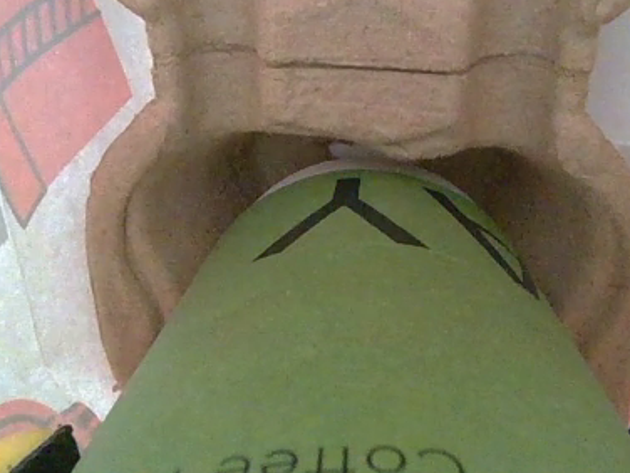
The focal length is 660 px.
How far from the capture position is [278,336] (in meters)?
0.076

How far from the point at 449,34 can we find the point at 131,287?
7.2 cm

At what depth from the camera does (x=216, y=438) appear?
6.3cm

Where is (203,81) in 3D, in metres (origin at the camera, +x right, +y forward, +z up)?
(-0.018, 0.106, 0.025)

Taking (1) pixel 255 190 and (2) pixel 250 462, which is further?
(1) pixel 255 190

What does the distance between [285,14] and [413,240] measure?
0.125 ft

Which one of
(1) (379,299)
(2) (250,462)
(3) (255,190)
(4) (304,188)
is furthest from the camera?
(3) (255,190)

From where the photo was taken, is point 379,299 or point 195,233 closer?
point 379,299

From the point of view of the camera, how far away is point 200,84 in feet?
0.348

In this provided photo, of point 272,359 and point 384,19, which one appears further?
point 384,19

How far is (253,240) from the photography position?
105 millimetres

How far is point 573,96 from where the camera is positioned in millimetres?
100

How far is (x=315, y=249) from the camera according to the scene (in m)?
0.093

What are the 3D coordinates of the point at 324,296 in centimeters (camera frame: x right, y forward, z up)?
(0.1, 8.1, -0.7)

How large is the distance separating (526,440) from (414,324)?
0.018 meters

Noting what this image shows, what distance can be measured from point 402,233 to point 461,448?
41mm

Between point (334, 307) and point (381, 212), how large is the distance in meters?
0.028

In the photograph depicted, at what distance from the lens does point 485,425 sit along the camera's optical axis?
63 mm

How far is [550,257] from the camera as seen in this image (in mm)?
123

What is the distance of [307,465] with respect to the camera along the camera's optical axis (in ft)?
0.190

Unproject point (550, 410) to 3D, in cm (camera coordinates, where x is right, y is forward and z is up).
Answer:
(2.5, 6.9, -1.8)

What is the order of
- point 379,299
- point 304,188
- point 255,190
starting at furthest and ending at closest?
point 255,190 > point 304,188 > point 379,299
